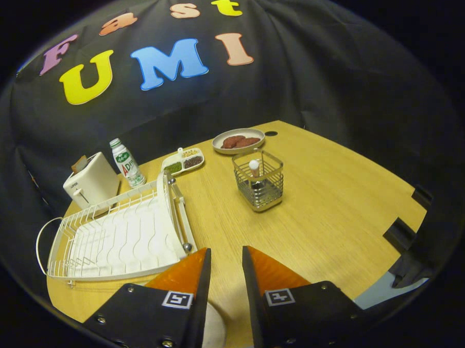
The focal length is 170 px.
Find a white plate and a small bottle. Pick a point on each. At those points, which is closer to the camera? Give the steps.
White plate: pixel (248, 132), depth ≈ 62.9 cm
Small bottle: pixel (124, 160), depth ≈ 45.1 cm
Depths: 45.1 < 62.9
Closer to the camera: small bottle
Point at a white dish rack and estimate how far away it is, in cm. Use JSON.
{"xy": [124, 237], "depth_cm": 32.2}
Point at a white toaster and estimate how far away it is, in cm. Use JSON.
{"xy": [92, 185], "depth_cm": 37.3}
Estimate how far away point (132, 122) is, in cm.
67.2
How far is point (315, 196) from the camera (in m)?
0.311
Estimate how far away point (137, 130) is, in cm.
70.2
